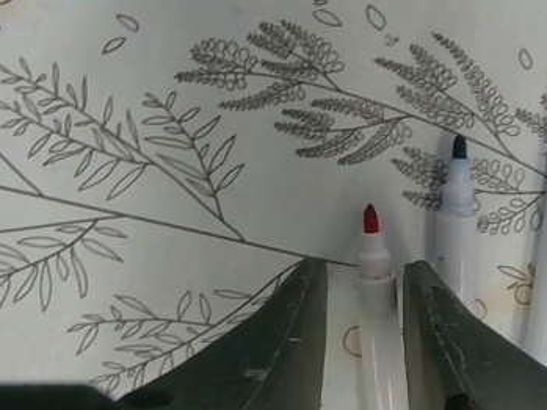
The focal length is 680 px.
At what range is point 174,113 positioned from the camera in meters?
0.146

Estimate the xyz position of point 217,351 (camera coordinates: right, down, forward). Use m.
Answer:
(-0.007, 0.020, 0.095)

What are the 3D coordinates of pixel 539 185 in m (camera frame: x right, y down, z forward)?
(0.061, -0.004, 0.149)

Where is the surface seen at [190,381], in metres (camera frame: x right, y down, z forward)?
(-0.010, 0.021, 0.083)

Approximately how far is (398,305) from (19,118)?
0.299 feet

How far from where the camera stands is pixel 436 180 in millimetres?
149

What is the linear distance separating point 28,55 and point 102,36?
1.5cm

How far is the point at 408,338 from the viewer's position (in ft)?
0.484

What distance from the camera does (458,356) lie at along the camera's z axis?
3.45 inches

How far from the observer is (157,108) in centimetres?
14.6

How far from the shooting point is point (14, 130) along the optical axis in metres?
0.147

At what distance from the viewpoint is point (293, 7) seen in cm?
14.1

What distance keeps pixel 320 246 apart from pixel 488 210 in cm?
3.9

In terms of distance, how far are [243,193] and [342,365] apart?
47 millimetres

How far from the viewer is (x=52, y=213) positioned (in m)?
0.151

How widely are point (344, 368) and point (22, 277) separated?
0.242 ft

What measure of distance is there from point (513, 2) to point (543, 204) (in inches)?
1.82

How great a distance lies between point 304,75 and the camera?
0.144 m
